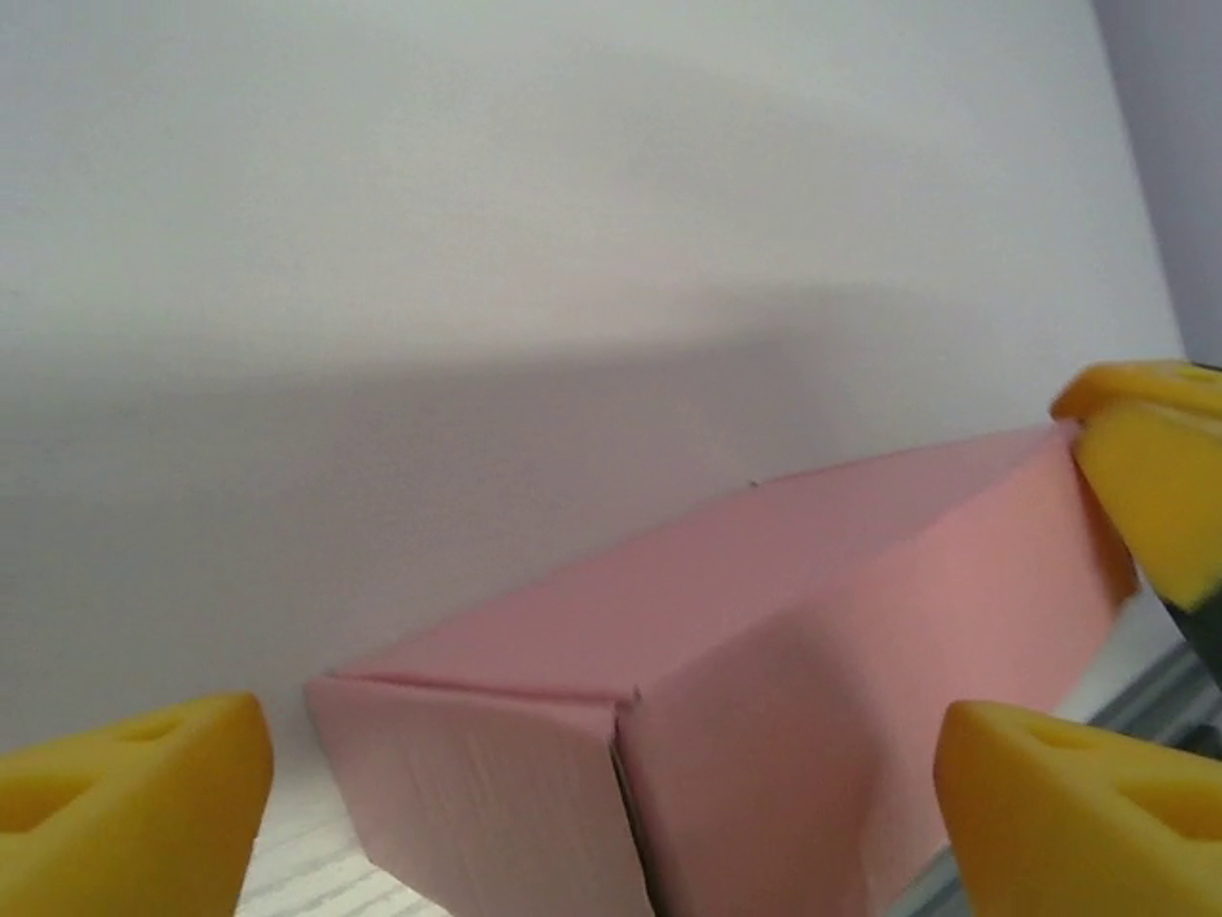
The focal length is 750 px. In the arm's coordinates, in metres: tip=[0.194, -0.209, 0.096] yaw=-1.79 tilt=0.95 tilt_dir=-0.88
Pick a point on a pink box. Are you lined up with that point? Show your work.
Pink box: at (684, 726)
Going straight down, the gripper lands at: (620, 736)
Offset right in the picture ≈ -0.003 m
Offset up in the picture ≈ 0.002 m
Picture right, in the arm's axes = (cos(yaw), sin(yaw)) = (cos(-1.79), sin(-1.79)) = (-0.217, -0.976)
Picture up, in the arm's axes = (-sin(yaw), cos(yaw)) = (0.976, -0.217)
Move = offset right * picture right + offset up * picture up = -0.003 * (-0.217, -0.976) + 0.002 * (0.976, -0.217) = (0.003, 0.002) m
Goal = tip + move = (0.194, -0.209) + (0.003, 0.002) = (0.197, -0.207) m
Distance to move = sqrt(0.003^2 + 0.002^2) = 0.004 m
Lined up (within 0.02 m)? 0.004 < 0.02, so yes
